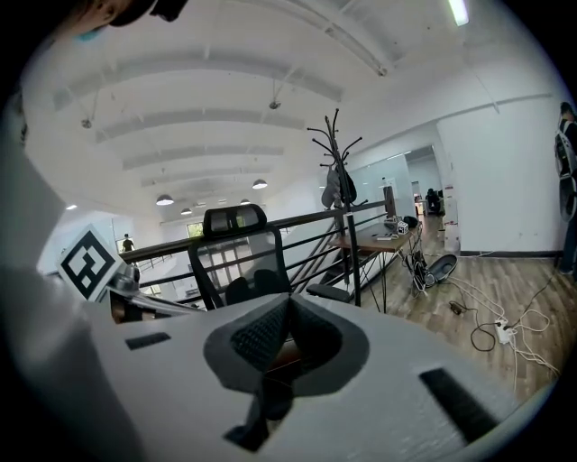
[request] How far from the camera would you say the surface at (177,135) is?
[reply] Close to 240.2cm.
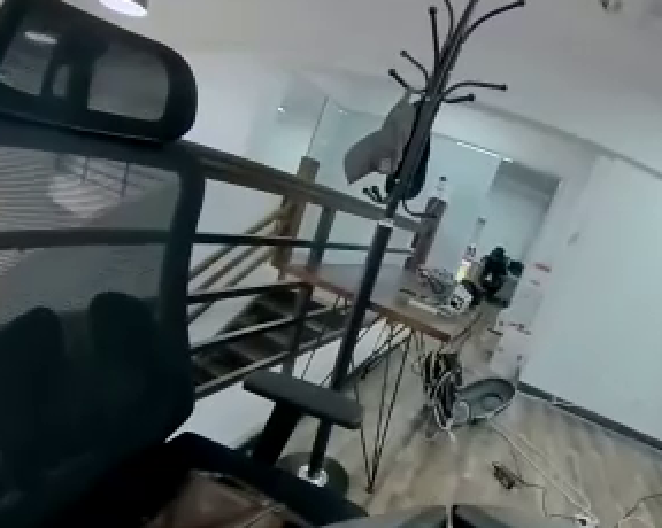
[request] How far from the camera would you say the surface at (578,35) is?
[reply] Close to 215.9cm.
